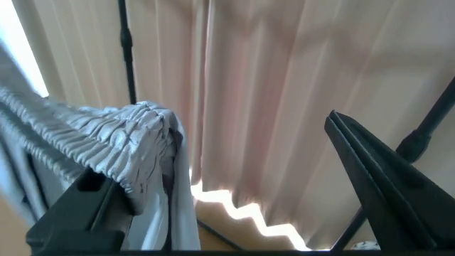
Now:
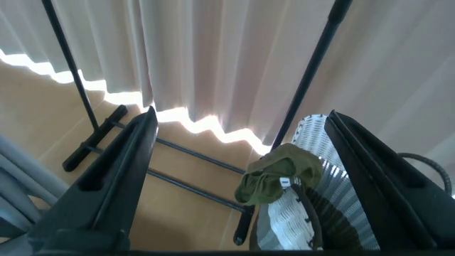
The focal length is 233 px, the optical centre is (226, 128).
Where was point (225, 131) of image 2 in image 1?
[267, 224]
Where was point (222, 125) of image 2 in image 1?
[265, 216]
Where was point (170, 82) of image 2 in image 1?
[219, 167]
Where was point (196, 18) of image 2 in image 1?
[252, 123]
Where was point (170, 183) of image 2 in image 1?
out of view
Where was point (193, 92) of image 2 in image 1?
[240, 181]
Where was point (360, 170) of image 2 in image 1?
on the gripper
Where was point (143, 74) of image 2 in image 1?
[196, 156]
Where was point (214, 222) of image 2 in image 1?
out of view
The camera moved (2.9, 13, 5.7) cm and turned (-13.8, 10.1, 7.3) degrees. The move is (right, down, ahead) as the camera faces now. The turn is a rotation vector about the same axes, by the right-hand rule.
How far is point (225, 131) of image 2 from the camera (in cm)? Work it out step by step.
Same point in image 1: (267, 224)
Lens distortion: small
Corrected for the turn = (267, 224) rotated by (13.8, -10.1, -7.3) degrees = (232, 159)
Disparity in y = 159 - 131 = 28 px
Pixels from centre = 159 - 128 = 31 px
Depth = (focal length * move down - pixels from centre * move ahead) / disparity = (233 * 13 - 31 * 5.7) / 28 = (3029 - 176.7) / 28 = 2852.3 / 28 = 101.9 cm
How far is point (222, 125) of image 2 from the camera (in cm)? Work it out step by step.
Same point in image 1: (265, 216)
Lens distortion: small
Corrected for the turn = (265, 216) rotated by (13.8, -10.1, -7.3) degrees = (229, 153)
Disparity in y = 153 - 125 = 28 px
Pixels from centre = 153 - 128 = 25 px
Depth = (focal length * move down - pixels from centre * move ahead) / disparity = (233 * 13 - 25 * 5.7) / 28 = (3029 - 142.5) / 28 = 2886.5 / 28 = 103.1 cm
